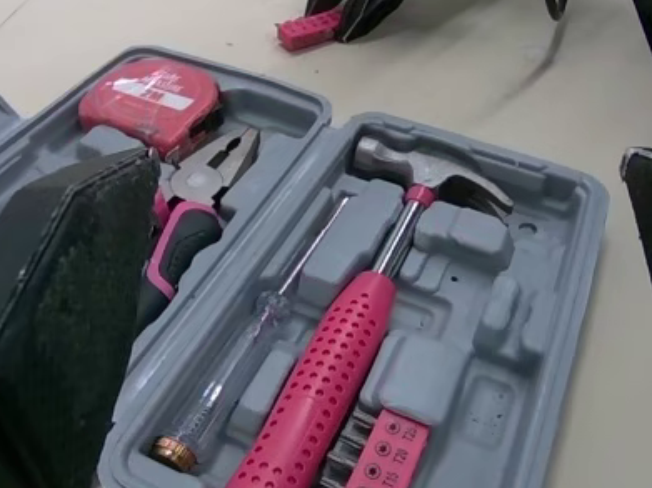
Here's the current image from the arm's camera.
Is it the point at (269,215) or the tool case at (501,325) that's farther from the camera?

point at (269,215)

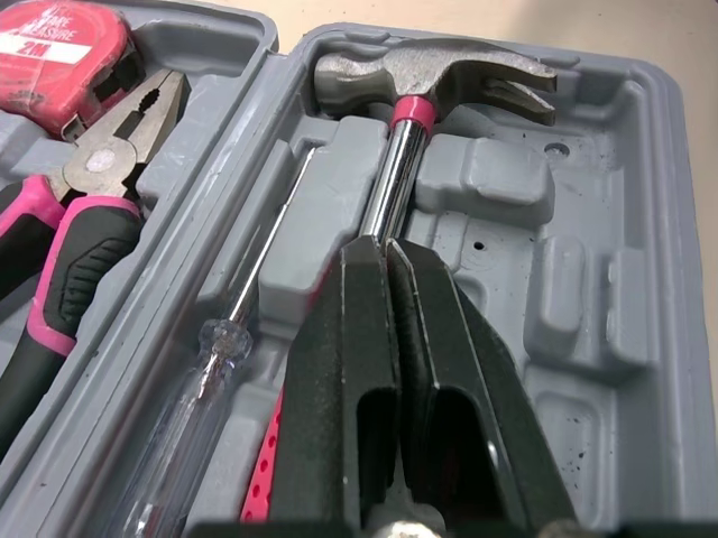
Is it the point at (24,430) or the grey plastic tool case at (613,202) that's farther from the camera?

grey plastic tool case at (613,202)

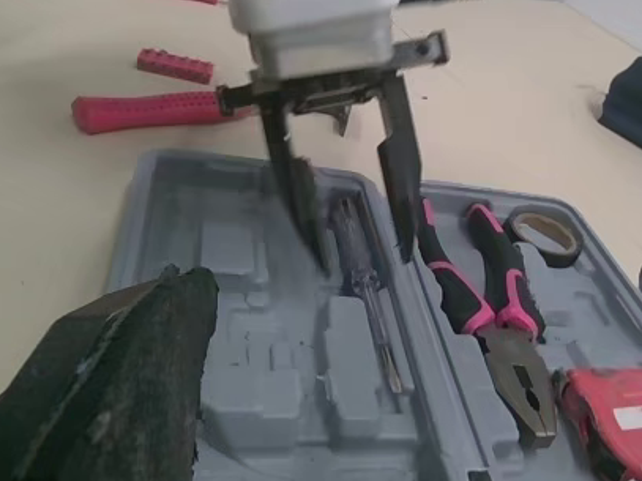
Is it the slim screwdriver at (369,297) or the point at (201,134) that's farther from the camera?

point at (201,134)

